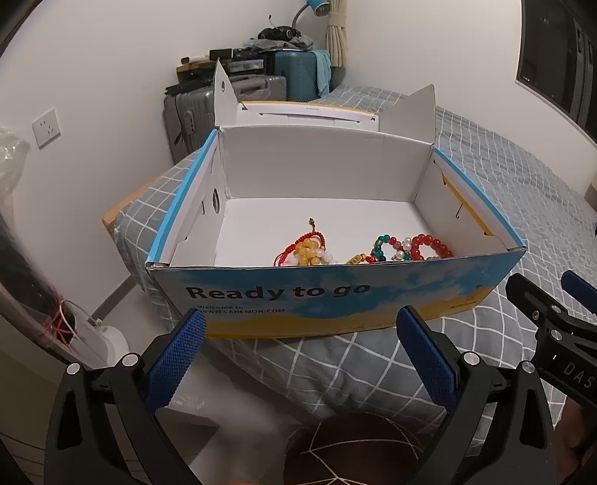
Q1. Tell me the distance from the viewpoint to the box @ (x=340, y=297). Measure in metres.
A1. About 0.17 metres.

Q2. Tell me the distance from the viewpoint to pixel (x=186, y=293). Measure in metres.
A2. About 0.15 metres.

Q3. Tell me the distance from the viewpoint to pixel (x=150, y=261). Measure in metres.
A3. About 0.13 metres.

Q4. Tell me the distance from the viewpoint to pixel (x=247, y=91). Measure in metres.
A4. About 0.70 metres.

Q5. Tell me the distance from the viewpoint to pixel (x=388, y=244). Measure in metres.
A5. About 0.32 metres.

